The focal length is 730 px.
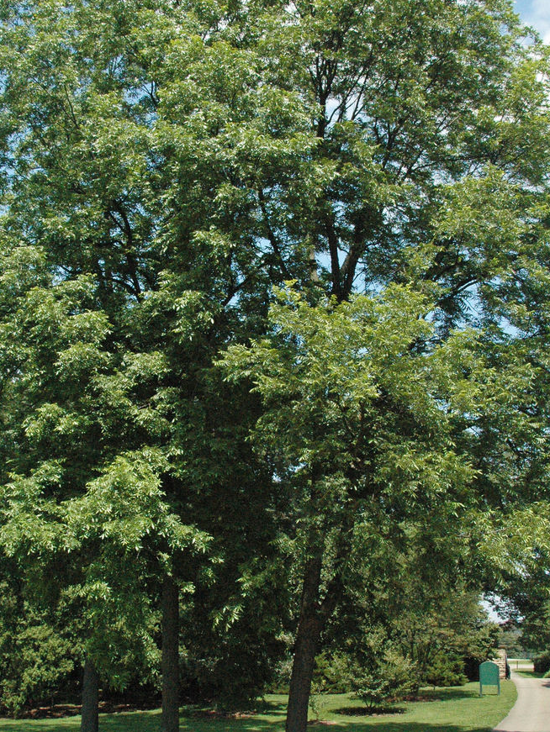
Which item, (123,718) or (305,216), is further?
(123,718)

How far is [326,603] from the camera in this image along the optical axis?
14713mm

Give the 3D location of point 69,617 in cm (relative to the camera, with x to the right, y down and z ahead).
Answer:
(-500, 609, 1801)

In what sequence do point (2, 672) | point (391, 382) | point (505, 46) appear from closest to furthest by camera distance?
1. point (391, 382)
2. point (505, 46)
3. point (2, 672)

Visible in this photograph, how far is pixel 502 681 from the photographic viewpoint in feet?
140

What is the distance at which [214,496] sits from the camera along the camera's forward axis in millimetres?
13942

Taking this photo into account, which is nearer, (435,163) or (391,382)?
(391,382)

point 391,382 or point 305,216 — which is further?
point 305,216

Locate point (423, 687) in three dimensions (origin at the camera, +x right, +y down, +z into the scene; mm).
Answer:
(7280, 15727, 36856)

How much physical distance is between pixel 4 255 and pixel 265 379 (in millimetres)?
6066

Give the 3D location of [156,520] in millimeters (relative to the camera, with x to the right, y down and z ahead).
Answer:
(-2006, 2597, 12404)

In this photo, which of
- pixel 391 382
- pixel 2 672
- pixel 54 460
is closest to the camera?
pixel 391 382

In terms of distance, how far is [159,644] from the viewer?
22.4m

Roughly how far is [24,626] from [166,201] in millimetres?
18928

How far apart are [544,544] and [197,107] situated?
30.7 feet

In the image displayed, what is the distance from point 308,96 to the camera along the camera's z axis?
14.9 metres

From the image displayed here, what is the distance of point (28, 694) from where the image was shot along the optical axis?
2706cm

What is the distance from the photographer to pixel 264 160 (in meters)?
12.4

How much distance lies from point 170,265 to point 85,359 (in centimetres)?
252

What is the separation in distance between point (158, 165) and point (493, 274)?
7096mm

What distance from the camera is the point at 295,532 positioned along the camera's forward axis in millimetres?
13442

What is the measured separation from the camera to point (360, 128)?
49.1ft

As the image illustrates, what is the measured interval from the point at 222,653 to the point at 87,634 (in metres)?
2.97
